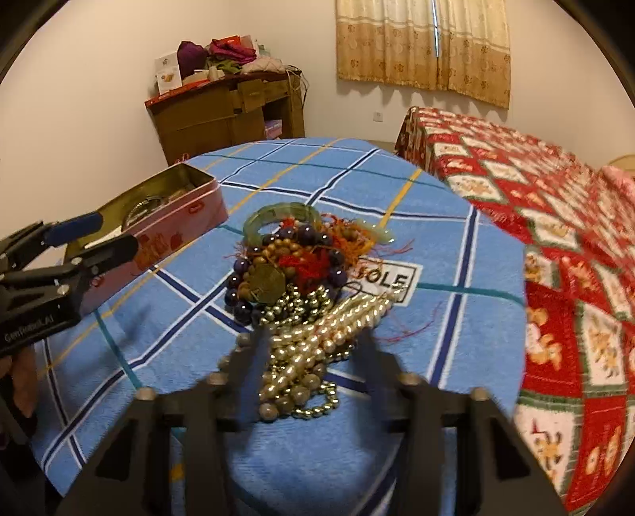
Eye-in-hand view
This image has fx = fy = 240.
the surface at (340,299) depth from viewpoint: 15.3cm
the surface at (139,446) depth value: 4.1cm
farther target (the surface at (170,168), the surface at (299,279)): the surface at (170,168)
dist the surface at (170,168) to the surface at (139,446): 35.2cm
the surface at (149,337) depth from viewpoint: 14.3cm
